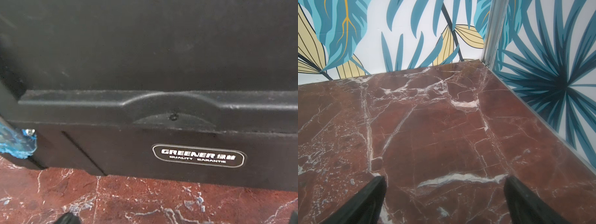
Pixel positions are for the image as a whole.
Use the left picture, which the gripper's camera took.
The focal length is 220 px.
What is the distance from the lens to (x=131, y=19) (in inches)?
3.20

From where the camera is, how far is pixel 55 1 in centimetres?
8.6

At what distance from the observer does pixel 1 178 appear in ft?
0.83

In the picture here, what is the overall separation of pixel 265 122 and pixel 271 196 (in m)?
0.11

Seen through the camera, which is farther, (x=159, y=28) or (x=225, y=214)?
(x=225, y=214)

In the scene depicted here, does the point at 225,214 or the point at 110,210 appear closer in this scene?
the point at 225,214

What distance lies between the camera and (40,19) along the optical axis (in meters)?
0.09

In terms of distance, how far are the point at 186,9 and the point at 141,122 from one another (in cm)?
5.7

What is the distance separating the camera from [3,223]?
0.22 meters

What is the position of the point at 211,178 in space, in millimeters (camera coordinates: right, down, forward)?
(49, 48, 167)

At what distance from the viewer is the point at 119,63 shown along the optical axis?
0.322 feet

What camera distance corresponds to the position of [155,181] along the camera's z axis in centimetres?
20.2

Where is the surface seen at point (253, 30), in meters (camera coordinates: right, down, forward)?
(0.036, -0.026, 0.069)

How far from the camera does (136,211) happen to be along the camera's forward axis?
19.1 cm

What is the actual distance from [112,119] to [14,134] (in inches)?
2.91

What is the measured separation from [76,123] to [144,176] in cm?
9.0

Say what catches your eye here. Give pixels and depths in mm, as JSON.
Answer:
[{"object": "oval badge", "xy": [199, 155], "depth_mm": 141}, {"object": "black toolbox", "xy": [177, 19], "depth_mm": 76}]

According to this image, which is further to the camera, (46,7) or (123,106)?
(123,106)
